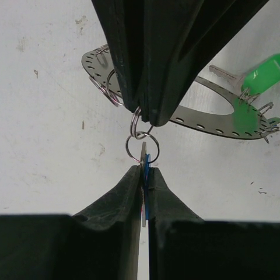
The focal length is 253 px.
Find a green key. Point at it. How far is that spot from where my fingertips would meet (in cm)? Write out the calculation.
Where the fingertips would meet: pixel (145, 172), depth ≈ 14.9 cm
Green key: pixel (267, 73), depth ≈ 24.0 cm
Forward = object depth - fingertip depth = 24.0 - 14.9 = 9.1 cm
Right of the fingertips ≈ 11.3 cm
Down from the fingertips ≈ -8.4 cm
Total distance = √(forward² + right² + down²) = √(9.1² + 11.3² + (-8.4)²) = 16.8 cm
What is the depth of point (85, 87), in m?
0.32
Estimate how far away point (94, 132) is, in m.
0.34
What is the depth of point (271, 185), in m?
0.28
